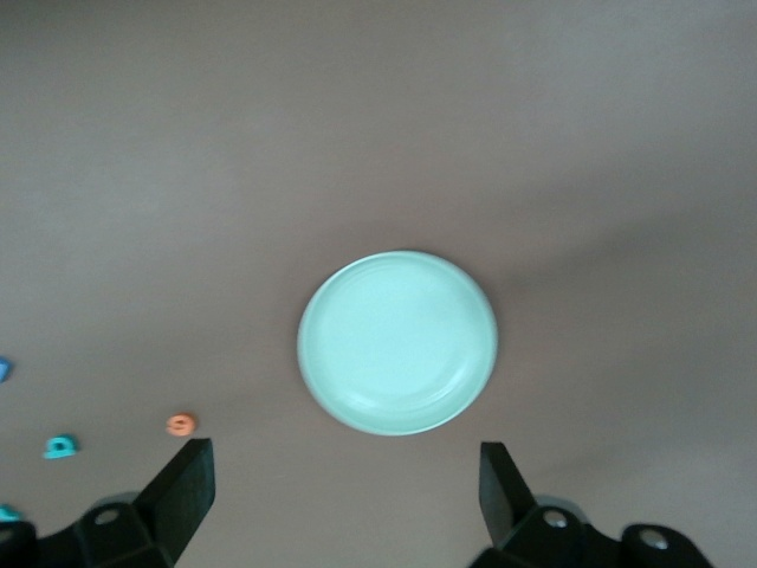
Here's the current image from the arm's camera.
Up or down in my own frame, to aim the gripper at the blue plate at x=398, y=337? The gripper should go down.
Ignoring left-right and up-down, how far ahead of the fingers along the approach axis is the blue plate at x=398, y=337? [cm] The blue plate at x=398, y=337 is 31.9 cm ahead.
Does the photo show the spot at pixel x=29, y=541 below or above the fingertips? In the photo, the spot at pixel x=29, y=541 is below the fingertips.
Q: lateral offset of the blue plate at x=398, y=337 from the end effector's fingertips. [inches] Roughly 1.2 in right.
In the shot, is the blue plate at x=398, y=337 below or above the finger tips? The blue plate at x=398, y=337 appears above the finger tips in the shot.
